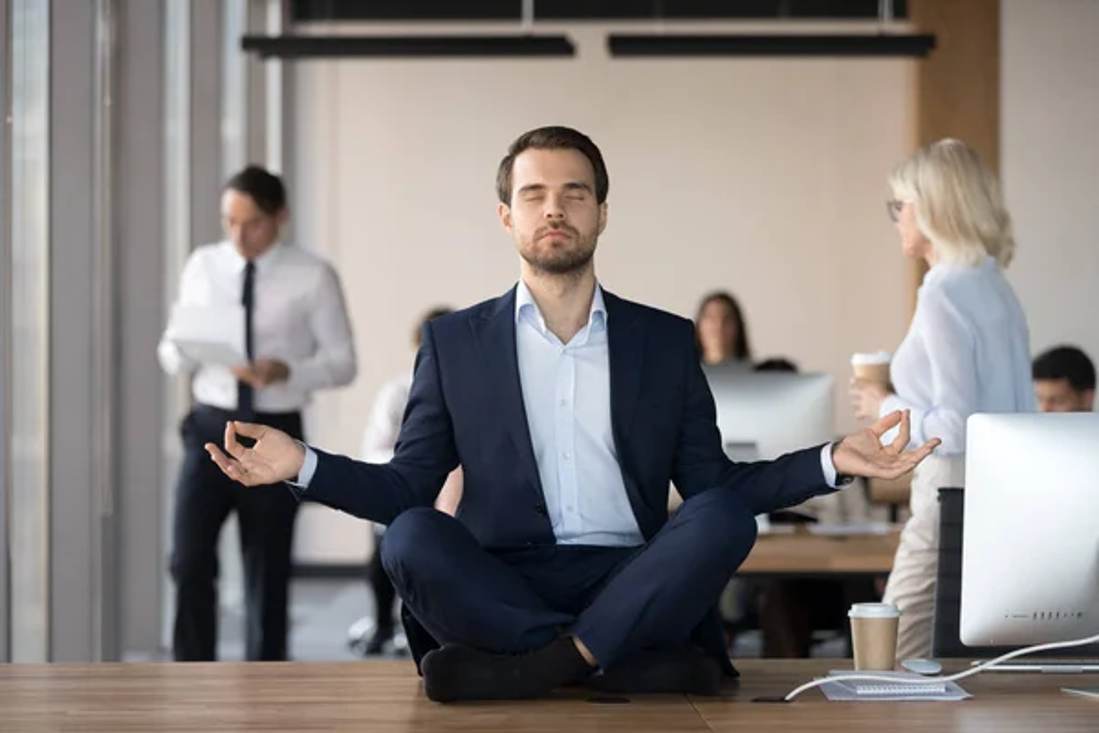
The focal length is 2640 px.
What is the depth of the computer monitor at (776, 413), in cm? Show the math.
Edges: (716, 413), (833, 413)
True size ≈ 32.6 cm
Size in pixels = 833 − 716 = 117 px
Depth = focal length × true size / size in pixels = 2640 × 32.6 / 117 = 735.6 cm
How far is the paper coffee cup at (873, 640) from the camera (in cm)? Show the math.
Edges: (873, 602), (873, 671)
True size ≈ 11.7 cm
Size in pixels = 671 − 602 = 69 px
Depth = focal length × true size / size in pixels = 2640 × 11.7 / 69 = 447.7 cm
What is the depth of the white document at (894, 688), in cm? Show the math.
Edges: (819, 688), (964, 688)
True size ≈ 23.4 cm
Size in pixels = 964 − 819 = 145 px
Depth = focal length × true size / size in pixels = 2640 × 23.4 / 145 = 426.0 cm
